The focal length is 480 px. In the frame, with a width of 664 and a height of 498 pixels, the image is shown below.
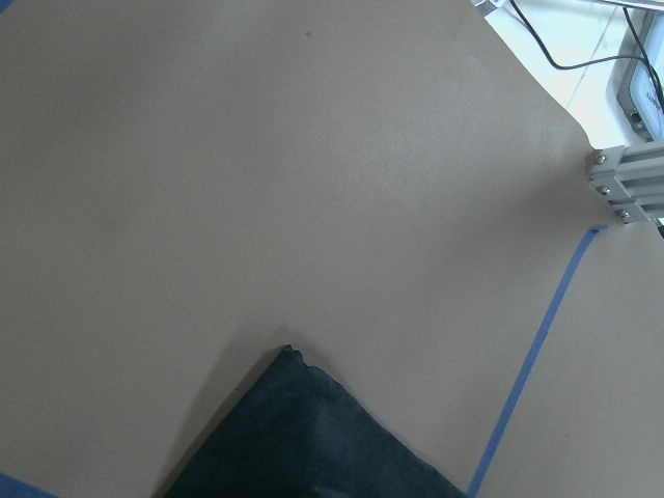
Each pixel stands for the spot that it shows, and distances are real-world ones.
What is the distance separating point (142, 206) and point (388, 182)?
0.497 ft

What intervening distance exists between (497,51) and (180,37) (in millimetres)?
233

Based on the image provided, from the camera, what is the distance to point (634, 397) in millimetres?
436

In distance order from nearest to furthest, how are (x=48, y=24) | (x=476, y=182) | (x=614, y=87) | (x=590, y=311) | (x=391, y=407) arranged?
(x=48, y=24) < (x=391, y=407) < (x=476, y=182) < (x=590, y=311) < (x=614, y=87)

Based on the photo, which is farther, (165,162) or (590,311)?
(590,311)

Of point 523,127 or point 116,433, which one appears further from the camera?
point 523,127

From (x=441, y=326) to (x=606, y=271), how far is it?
0.189m

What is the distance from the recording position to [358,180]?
305 mm

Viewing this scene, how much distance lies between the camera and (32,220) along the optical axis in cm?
22.5

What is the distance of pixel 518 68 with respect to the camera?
372mm

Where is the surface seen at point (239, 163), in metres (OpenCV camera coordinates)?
(-0.052, -0.050, 0.271)

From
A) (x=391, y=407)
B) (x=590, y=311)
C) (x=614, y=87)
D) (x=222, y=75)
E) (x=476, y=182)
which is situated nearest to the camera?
(x=222, y=75)

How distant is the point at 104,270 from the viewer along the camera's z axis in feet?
0.784

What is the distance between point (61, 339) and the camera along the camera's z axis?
0.755 ft

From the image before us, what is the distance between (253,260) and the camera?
273 mm

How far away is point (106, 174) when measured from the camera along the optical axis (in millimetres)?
240

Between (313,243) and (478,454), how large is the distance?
19.8cm

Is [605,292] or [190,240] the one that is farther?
[605,292]

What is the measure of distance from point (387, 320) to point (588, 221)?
21.7 centimetres

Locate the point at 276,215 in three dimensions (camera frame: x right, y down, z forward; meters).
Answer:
(-0.032, -0.021, 0.280)

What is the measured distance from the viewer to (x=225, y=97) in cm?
26.8

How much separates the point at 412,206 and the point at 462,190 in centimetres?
4.6

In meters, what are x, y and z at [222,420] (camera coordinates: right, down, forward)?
(-0.060, 0.092, 0.263)
